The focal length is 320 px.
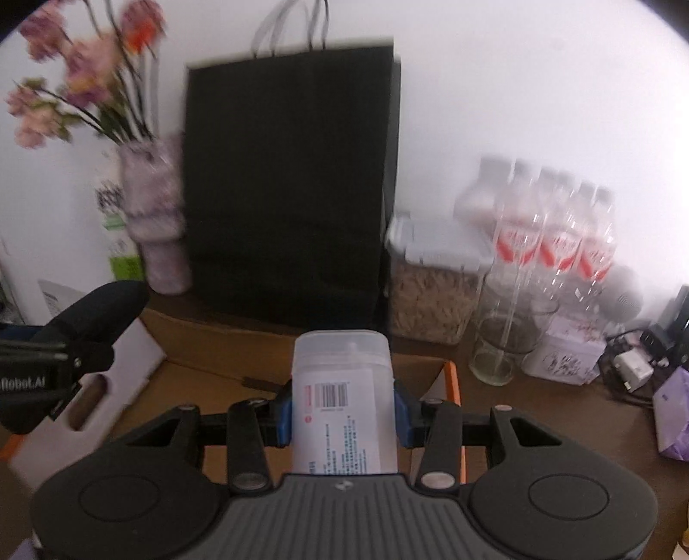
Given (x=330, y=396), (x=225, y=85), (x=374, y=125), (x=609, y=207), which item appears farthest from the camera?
(x=609, y=207)

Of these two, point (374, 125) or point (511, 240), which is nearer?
point (374, 125)

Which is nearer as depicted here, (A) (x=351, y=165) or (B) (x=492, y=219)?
(A) (x=351, y=165)

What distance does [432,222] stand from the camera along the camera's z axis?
1.253ft

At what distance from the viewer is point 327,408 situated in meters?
0.107

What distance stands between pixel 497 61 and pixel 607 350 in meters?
0.415

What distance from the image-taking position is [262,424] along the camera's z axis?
92 millimetres

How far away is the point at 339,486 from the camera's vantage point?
0.182ft

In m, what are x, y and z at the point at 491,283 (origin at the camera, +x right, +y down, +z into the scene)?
(0.165, -0.031, 0.336)

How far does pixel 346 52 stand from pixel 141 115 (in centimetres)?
25.9

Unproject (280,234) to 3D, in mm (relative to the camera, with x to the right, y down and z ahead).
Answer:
(-72, -85, 349)

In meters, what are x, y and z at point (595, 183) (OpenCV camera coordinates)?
(0.334, -0.169, 0.304)

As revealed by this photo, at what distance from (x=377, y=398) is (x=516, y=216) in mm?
328

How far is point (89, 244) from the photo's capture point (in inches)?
23.65

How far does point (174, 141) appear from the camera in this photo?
329mm

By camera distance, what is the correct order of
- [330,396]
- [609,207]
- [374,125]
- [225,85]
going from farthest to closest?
1. [609,207]
2. [225,85]
3. [374,125]
4. [330,396]

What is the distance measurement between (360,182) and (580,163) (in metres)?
0.300

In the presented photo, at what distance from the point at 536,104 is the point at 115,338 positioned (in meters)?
0.485

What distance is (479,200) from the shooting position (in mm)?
371

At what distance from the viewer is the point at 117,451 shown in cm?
5.6

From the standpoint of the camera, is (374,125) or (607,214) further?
(607,214)

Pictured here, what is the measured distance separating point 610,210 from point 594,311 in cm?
14.3

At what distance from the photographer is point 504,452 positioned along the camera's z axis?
6.6 cm
